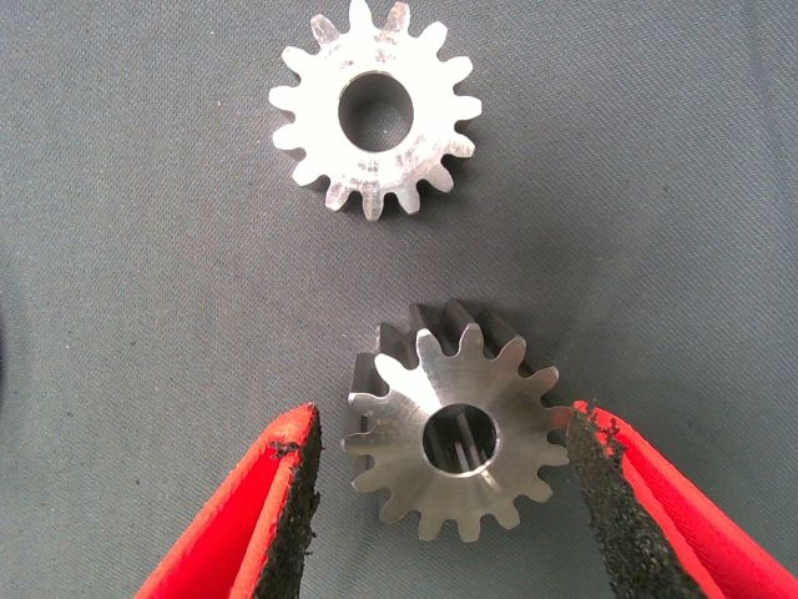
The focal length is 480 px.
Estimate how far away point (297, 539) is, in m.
0.076
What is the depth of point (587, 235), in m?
0.127
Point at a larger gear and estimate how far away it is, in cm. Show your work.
Location: (486, 408)
Edges: (452, 519), (463, 307)
Apparent size = √((463 - 452)² + (519 - 307)²) = 212 px
Actual size ≈ 4.6 cm
Distance from the camera = focal length · actual size / apparent size = 480 · 4.6 / 212 = 10.4 cm
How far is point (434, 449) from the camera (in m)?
0.105
